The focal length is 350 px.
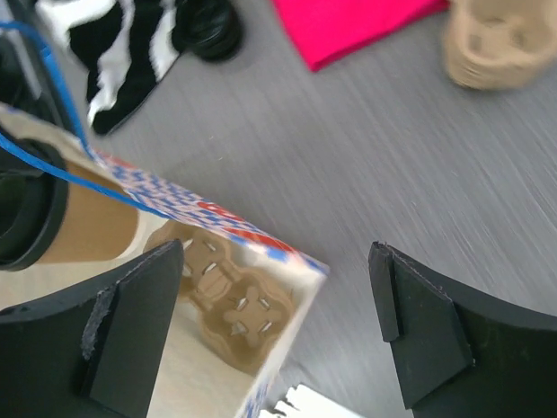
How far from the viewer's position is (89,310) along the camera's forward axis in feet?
0.263

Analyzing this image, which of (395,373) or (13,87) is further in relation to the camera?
(13,87)

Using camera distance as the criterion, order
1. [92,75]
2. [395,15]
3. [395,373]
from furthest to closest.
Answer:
[92,75] > [395,15] > [395,373]

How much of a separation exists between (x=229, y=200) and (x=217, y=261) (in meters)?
0.092

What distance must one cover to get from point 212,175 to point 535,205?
1.379 feet

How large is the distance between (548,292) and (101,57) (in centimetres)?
64.5

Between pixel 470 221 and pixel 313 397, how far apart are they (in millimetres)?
295

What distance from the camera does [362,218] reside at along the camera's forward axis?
0.458 m

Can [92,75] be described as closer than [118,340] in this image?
No

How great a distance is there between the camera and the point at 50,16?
459 mm

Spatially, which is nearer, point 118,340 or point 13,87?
point 118,340

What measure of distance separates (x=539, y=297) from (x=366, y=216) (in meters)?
0.225

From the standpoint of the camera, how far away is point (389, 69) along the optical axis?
479mm

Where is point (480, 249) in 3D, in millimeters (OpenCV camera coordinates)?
(251, 50, 431)

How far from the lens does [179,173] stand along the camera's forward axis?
0.505m

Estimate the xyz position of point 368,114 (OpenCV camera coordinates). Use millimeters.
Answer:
(122, -128, 475)

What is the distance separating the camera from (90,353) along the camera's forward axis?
0.266 feet

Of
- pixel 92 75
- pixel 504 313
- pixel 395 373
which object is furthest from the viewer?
pixel 92 75

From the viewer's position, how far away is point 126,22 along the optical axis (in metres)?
0.460

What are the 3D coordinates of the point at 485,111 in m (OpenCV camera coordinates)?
(0.270, -0.127, 0.452)

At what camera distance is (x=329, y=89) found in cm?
48.8

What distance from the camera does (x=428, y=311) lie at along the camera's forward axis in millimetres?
95

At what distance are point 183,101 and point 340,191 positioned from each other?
26.4cm
